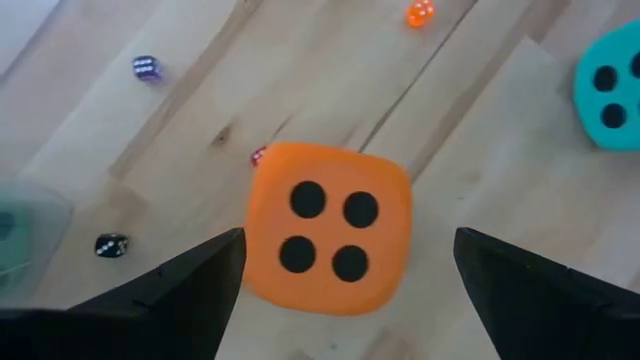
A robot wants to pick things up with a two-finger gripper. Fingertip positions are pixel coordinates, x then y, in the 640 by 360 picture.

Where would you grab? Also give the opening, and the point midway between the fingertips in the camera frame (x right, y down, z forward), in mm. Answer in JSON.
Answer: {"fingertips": [[87, 236], [141, 250]], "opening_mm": 37, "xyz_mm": [-140, 41, 217]}

